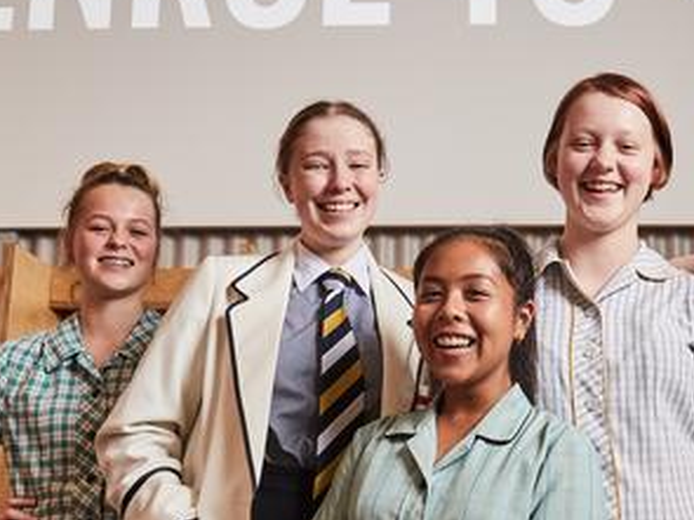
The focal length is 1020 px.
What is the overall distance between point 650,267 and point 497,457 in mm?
420

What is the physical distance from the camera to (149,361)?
1587 mm

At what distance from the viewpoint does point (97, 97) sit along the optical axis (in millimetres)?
3231

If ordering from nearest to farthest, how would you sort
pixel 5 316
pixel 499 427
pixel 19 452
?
1. pixel 499 427
2. pixel 19 452
3. pixel 5 316

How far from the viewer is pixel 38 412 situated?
189cm

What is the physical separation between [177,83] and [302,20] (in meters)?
0.42

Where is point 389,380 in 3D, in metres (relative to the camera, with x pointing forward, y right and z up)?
(1.55, 0.07, -0.18)

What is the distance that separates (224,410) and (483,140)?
176 cm

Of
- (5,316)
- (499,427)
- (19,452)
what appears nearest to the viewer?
(499,427)

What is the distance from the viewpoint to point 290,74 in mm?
3167

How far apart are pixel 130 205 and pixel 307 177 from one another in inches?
19.3

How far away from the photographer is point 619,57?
307 centimetres

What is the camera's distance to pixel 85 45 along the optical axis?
3.27 metres

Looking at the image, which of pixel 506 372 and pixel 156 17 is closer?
pixel 506 372

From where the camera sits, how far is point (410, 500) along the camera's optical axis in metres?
1.27

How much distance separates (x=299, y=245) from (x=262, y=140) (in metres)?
1.52

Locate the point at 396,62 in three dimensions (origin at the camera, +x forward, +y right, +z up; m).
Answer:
(3.13, 0.15, 0.59)

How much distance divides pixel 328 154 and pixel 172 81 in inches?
67.4

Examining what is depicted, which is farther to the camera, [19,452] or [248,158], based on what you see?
[248,158]

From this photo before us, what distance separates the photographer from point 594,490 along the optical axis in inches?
48.9

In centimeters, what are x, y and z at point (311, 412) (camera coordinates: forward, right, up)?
(152, -5, -23)

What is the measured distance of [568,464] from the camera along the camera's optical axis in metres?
1.25
